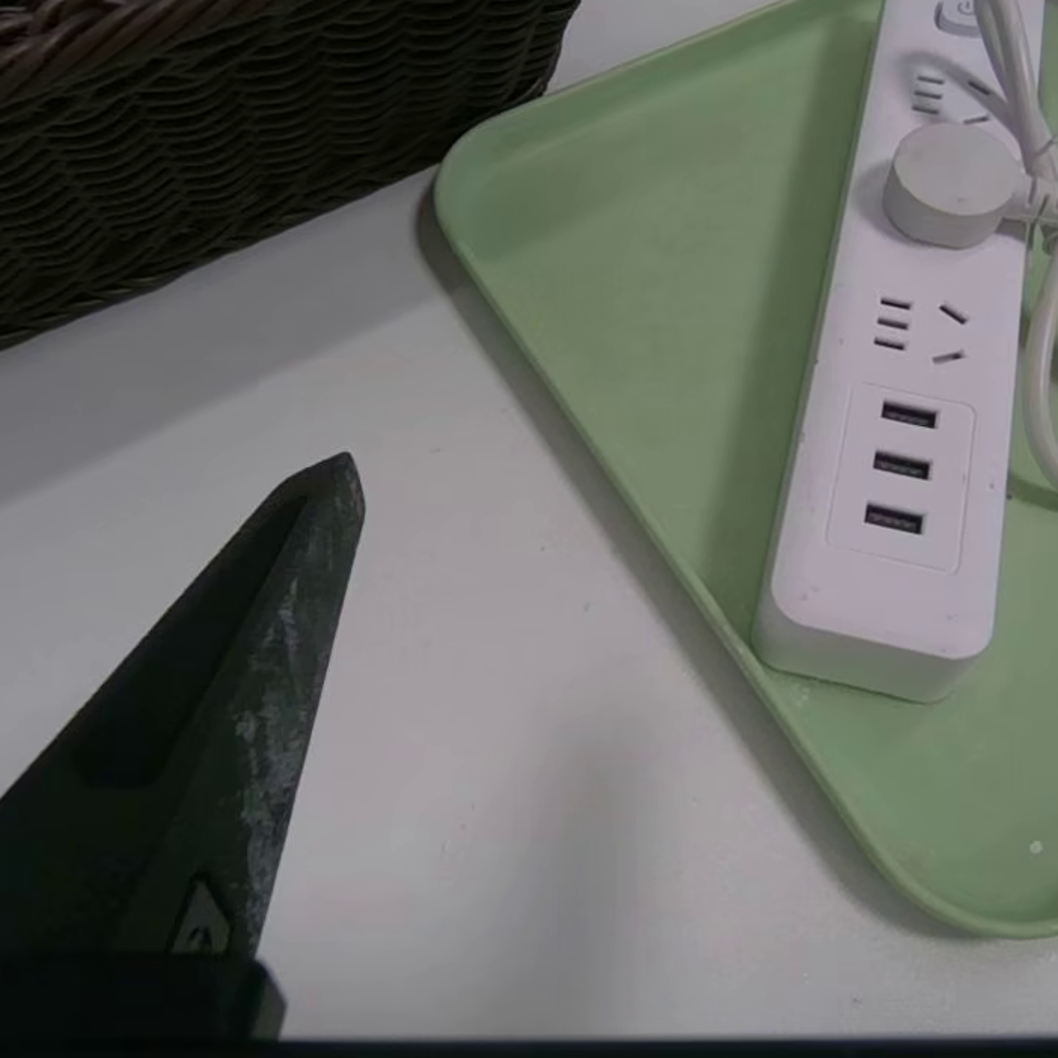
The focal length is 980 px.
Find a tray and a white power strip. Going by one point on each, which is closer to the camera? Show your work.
Tray: at (641, 193), depth: about 29.7 cm
White power strip: at (882, 577), depth: about 20.6 cm
Compare the depths: 20.6 < 29.7
Answer: white power strip
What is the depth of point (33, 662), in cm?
23.2
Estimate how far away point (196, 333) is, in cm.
27.7
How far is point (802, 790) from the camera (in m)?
0.219
